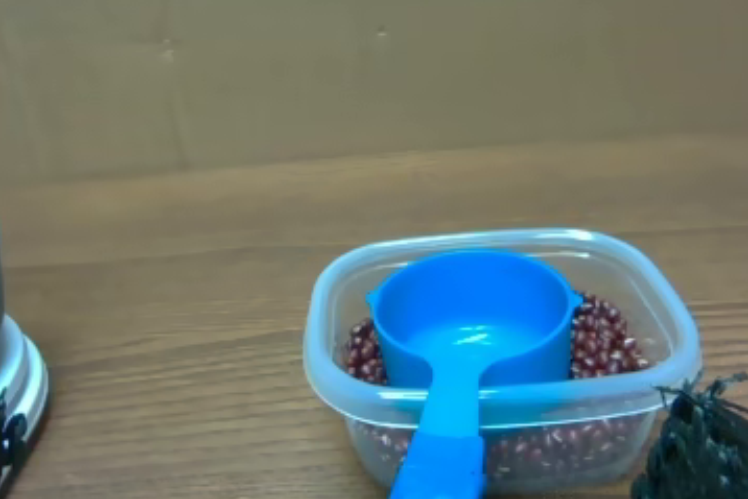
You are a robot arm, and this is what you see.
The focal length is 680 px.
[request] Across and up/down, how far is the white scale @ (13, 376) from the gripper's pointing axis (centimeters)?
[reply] Left by 16 centimeters, then down by 16 centimeters.
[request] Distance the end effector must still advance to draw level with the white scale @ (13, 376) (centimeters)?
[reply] Approximately 20 centimeters.
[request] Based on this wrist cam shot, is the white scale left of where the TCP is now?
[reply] Yes.
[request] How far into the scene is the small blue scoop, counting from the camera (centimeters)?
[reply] Approximately 34 centimeters.
